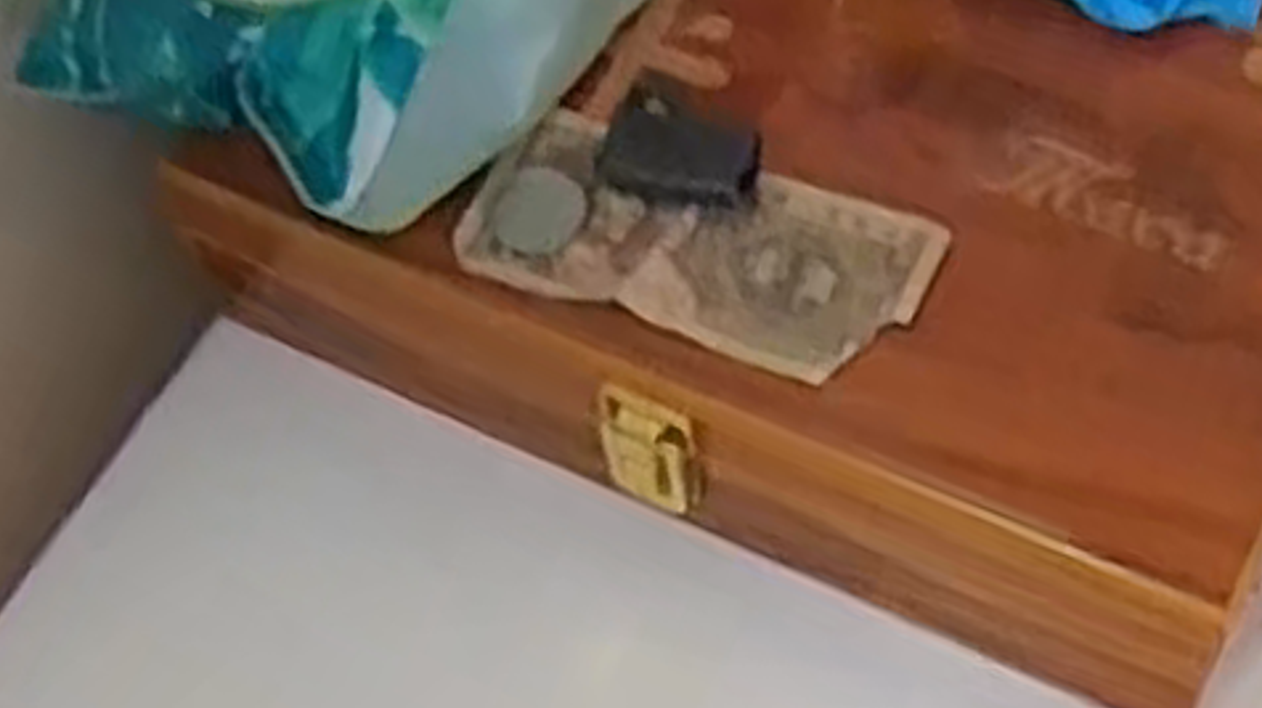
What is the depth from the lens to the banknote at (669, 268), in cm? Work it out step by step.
Edge pixels: (481, 184), (914, 315)
Real size parallel to the image plane ≈ 10.4 cm
Size in pixels = √((914 − 481)² + (315 − 184)²) = 452 px
Focal length ≈ 1840 px
Depth = focal length × real size / size in pixels = 1840 × 10.4 / 452 = 42.3 cm
